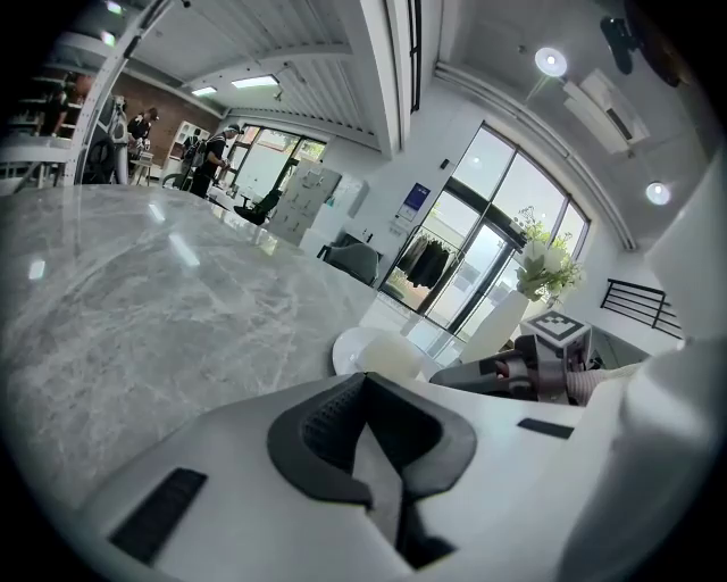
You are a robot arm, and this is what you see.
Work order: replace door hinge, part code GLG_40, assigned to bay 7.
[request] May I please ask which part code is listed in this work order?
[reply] The part code listed is GLG_40.
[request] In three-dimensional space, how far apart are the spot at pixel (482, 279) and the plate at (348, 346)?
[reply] around 3.78 metres
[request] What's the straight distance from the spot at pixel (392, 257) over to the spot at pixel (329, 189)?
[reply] around 1.59 metres
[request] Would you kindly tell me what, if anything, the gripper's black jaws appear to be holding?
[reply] The black jaws do not appear to be holding any object.
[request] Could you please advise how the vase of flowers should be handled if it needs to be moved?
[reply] Please grip the vase firmly around its body and keep it upright so that the flowers are not crushed and nothing spills.
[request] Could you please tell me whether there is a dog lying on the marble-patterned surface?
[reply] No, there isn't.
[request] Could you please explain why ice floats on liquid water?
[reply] Ice floats because water expands as it freezes, making ice less dense than liquid water.
